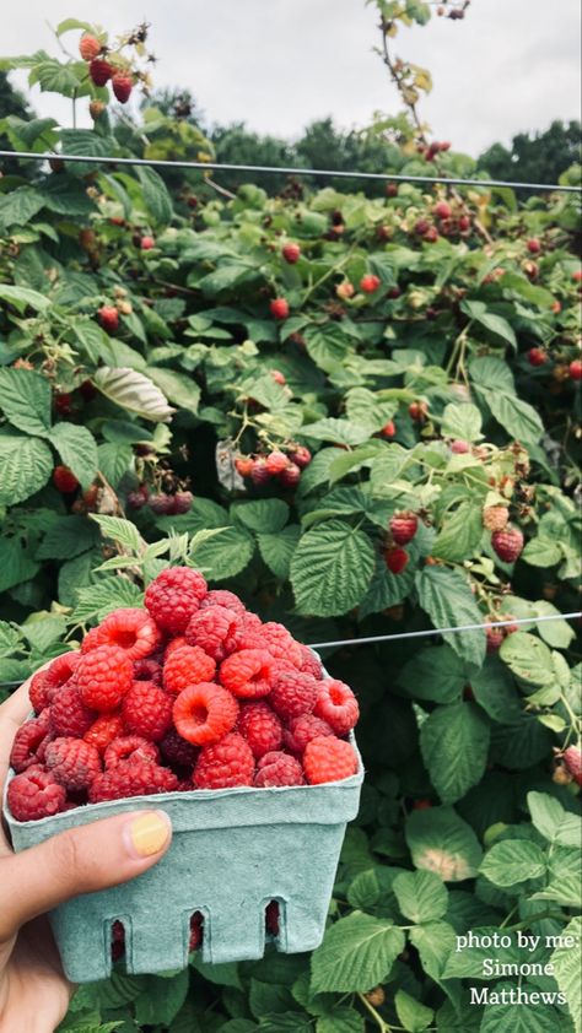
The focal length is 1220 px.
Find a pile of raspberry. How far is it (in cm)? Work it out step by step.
Pixel: (179, 707)
Edge pixels: (17, 731), (341, 682)
Size in the image = √((341 - 17)² + (731 - 682)²) = 328 px
True size ≈ 11.6 cm
Distance from the camera = focal length × true size / size in the image = 1220 × 11.6 / 328 = 43.1 cm
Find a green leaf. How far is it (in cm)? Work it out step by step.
Pixel: (454, 748)
Edge pixels: (451, 802), (458, 702)
Size in the image = √((458 - 451)² + (802 - 702)²) = 100 px
True size ≈ 5.8 cm
Distance from the camera = focal length × true size / size in the image = 1220 × 5.8 / 100 = 70.8 cm
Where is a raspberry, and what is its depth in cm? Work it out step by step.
Pixel: (131, 782)
Edge pixels: (89, 789), (174, 775)
Size in the image = √((174 - 89)² + (789 - 775)²) = 86 px
True size ≈ 2.9 cm
Distance from the camera = focal length × true size / size in the image = 1220 × 2.9 / 86 = 41.1 cm
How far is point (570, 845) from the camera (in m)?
0.619
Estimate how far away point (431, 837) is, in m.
0.700
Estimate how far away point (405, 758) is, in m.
0.769
